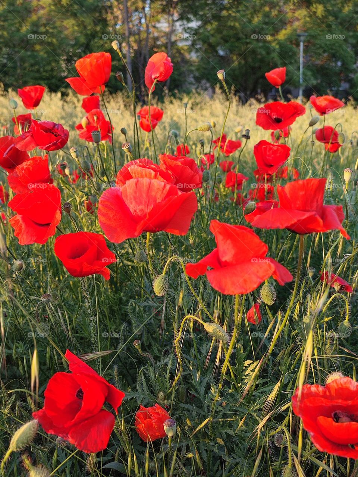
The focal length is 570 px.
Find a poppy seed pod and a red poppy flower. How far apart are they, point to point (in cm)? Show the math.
Poppy seed pod: at (24, 436), depth ≈ 36.1 cm
Red poppy flower: at (238, 261), depth ≈ 38.8 cm
Difference across the image ≈ 17.7 cm
Depth difference = 38.8 - 36.1 = 2.7 cm
Total distance = √(difference across the image² + depth difference²) = √(17.7² + 2.7²) = 17.9 cm
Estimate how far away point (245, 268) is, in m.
0.378
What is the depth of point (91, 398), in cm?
39.2
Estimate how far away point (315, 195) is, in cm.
41.2
